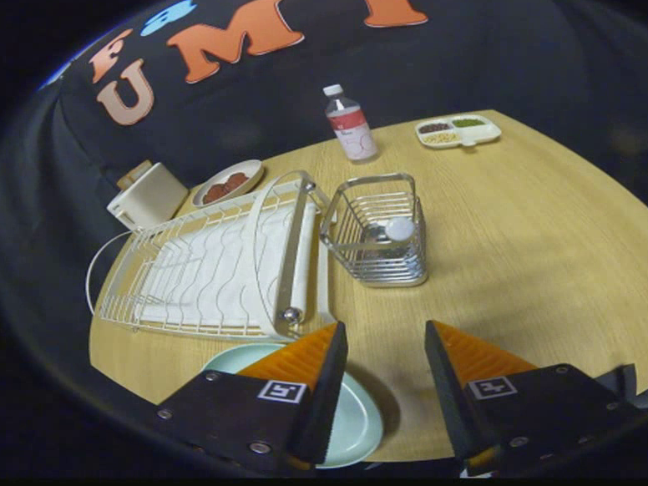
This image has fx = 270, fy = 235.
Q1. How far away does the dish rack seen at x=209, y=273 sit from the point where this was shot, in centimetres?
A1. 38.6 cm

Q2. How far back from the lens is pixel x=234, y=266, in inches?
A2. 14.7 in

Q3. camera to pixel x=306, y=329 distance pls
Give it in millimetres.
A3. 262 mm

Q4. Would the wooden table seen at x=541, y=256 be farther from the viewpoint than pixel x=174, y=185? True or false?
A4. false

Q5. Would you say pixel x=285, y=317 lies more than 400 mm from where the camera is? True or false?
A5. false

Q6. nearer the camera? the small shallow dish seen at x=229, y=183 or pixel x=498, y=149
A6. pixel x=498, y=149

